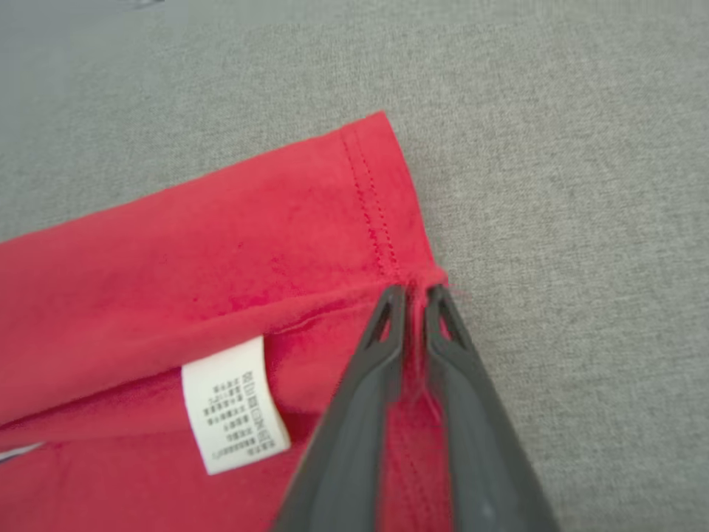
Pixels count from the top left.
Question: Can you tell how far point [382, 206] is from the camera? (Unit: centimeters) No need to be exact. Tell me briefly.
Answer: That's 11 centimeters.

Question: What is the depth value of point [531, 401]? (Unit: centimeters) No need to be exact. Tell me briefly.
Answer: I'd estimate 10 centimeters.

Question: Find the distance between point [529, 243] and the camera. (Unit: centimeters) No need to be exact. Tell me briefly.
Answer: Roughly 12 centimeters.

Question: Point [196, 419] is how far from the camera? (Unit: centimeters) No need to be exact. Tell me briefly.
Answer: Somewhere near 10 centimeters.

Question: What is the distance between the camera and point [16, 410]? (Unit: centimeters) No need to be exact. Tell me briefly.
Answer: I'd estimate 12 centimeters.

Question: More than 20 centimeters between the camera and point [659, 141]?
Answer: no

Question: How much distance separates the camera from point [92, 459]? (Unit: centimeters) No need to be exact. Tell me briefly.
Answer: Depth: 12 centimeters.

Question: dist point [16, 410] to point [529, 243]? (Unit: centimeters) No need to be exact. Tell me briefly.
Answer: Roughly 17 centimeters.

